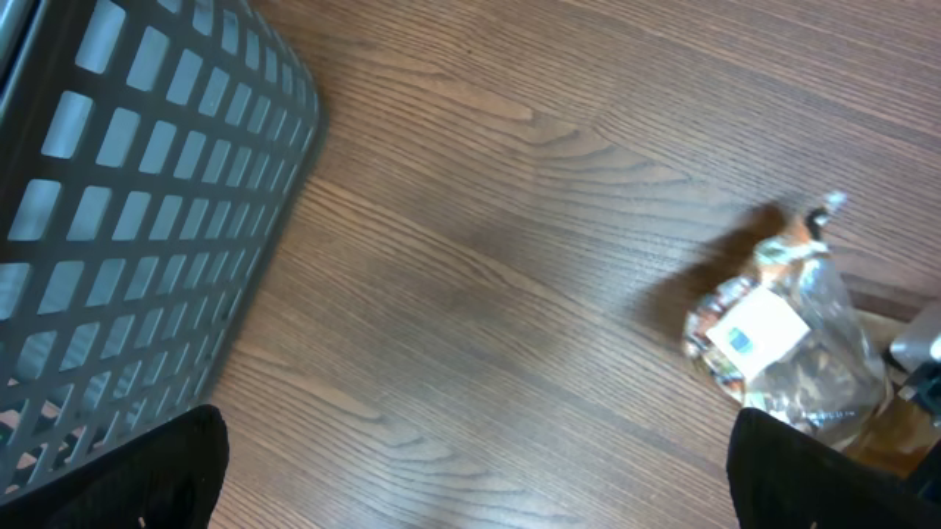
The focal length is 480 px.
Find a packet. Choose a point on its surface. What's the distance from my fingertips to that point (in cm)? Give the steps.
Where the fingertips would meet: pixel (468, 435), depth ≈ 9.5 cm
Packet: pixel (775, 338), depth ≈ 31.1 cm
Ahead = object depth − fingertip depth = 31.1 − 9.5 = 21.6 cm
Right of the fingertips ≈ 20.0 cm
Down from the fingertips ≈ 1.4 cm
Distance = √(ahead² + right² + down²) = √(21.6² + 20.0² + 1.4²) = 29.5 cm
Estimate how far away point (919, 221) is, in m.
0.34
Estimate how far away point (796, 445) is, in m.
0.08
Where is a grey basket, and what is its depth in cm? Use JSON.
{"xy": [162, 116], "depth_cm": 23.4}
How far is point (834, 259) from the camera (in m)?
0.35
